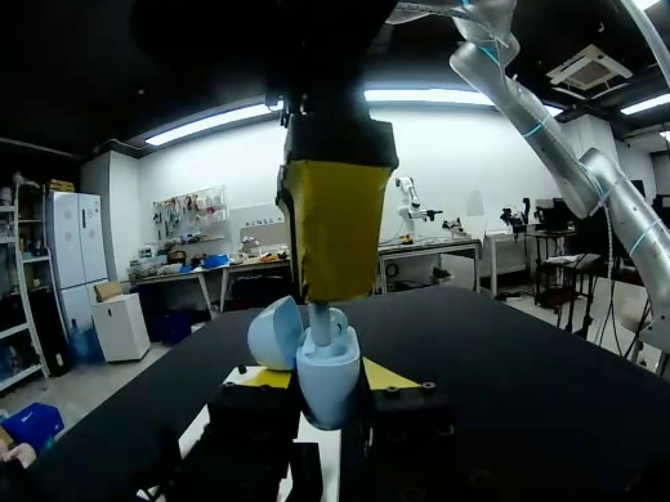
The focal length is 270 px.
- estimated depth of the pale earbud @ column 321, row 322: 0.09 m.
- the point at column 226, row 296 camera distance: 2.78 m.
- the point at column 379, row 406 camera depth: 0.07 m.
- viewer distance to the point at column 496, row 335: 0.36 m.
